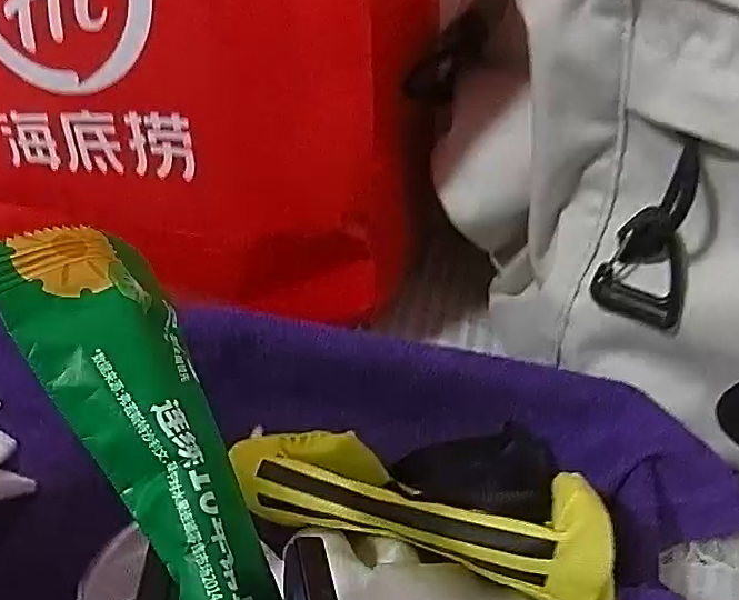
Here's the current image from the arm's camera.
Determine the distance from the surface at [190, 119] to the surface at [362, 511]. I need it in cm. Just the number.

14.9

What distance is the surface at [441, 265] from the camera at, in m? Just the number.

0.334

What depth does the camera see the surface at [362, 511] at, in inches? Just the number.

6.4

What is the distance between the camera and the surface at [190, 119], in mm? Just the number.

232

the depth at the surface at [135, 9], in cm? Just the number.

20.8

